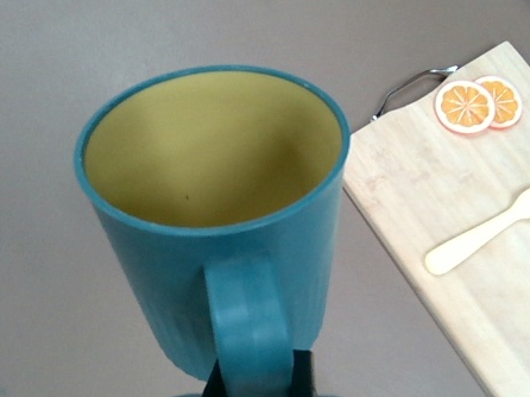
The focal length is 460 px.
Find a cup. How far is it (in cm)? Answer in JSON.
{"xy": [209, 168], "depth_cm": 18.9}
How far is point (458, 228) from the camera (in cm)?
43.0
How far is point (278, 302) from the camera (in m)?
0.120
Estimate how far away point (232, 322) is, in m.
0.116
